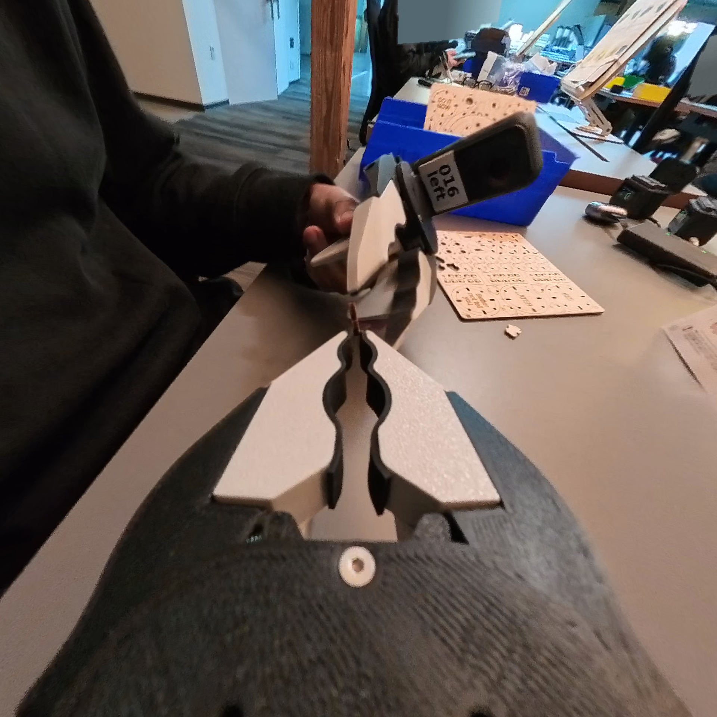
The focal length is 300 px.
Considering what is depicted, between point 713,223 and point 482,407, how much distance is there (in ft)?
1.961

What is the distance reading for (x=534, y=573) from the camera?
52 millimetres

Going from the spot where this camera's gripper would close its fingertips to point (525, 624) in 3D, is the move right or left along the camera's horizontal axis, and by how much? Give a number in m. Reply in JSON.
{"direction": "right", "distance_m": 0.024}

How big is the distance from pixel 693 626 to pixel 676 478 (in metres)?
0.095

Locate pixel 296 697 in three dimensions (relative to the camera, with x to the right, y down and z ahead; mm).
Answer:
(-8, 42, 38)

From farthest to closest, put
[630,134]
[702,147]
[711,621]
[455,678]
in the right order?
[630,134] > [702,147] > [711,621] > [455,678]

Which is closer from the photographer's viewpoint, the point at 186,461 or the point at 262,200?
the point at 186,461

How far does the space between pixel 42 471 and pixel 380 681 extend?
0.231 meters

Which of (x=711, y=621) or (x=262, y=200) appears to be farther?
(x=262, y=200)

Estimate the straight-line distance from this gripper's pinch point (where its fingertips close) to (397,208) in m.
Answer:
0.096

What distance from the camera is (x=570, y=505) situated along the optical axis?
0.194 metres

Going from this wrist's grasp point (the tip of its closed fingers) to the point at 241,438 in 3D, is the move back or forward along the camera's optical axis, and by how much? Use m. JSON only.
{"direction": "back", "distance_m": 0.075}

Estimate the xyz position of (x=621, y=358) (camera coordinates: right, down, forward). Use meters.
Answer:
(0.261, 0.000, 0.298)

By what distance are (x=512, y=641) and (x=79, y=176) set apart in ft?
1.039

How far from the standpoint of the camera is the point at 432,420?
0.274ft

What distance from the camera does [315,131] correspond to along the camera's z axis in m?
1.700

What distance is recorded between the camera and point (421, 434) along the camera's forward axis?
0.079 meters

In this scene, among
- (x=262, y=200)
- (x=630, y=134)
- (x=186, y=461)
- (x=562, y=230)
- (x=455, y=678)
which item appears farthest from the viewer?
(x=630, y=134)

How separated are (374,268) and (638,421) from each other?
0.260 m

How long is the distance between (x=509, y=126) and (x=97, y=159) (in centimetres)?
29.3

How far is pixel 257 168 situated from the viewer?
29.7 centimetres

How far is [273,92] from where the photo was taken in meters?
4.191

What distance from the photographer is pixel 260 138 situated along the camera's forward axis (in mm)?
2960

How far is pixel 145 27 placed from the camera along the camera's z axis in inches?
113.13

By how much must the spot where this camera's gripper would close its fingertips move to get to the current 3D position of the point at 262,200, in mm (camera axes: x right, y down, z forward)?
(-91, -135, 133)

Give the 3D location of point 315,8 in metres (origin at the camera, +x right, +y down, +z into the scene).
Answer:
(-0.195, -1.582, 1.361)

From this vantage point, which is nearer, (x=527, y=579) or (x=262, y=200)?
(x=527, y=579)
